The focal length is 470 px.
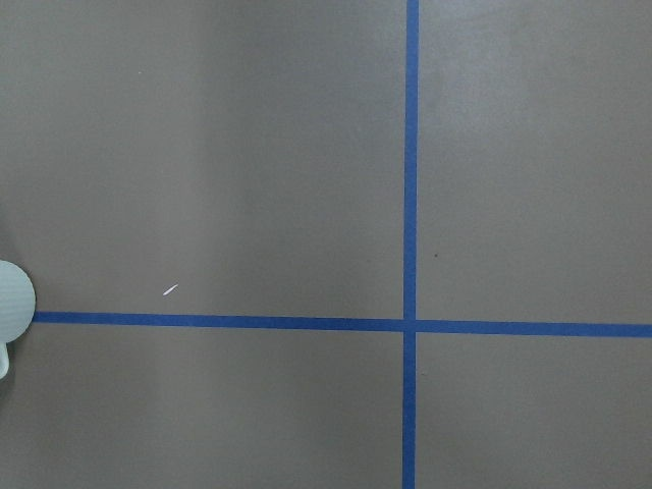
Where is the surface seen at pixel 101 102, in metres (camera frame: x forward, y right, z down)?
(0.426, -0.205, -0.127)

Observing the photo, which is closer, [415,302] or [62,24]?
[415,302]

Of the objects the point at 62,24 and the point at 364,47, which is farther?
the point at 62,24

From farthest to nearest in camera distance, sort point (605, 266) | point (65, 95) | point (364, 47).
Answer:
point (65, 95) → point (364, 47) → point (605, 266)

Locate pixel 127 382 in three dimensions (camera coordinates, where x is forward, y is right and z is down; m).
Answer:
(0.408, -0.173, 0.121)

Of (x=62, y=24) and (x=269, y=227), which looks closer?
(x=269, y=227)

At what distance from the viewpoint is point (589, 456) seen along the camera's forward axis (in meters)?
0.36

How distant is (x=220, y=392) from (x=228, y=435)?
0.04 m

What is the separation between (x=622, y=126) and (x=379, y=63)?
198 mm

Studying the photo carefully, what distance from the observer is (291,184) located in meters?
0.40

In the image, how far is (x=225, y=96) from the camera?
1.348ft

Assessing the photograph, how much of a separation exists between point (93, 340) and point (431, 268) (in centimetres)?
29.9

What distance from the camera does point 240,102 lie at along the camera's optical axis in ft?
1.34

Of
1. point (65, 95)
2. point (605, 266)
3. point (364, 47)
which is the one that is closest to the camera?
point (605, 266)

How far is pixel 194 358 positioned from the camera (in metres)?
0.40

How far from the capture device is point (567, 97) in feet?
1.23

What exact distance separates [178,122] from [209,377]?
0.22 meters

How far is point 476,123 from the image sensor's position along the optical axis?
0.38m

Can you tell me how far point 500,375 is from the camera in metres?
0.37

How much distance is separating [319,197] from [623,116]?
248 millimetres

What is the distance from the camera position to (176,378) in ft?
1.32

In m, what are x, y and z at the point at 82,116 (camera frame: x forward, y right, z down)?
(0.428, -0.223, -0.115)

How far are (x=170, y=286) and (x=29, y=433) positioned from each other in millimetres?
186
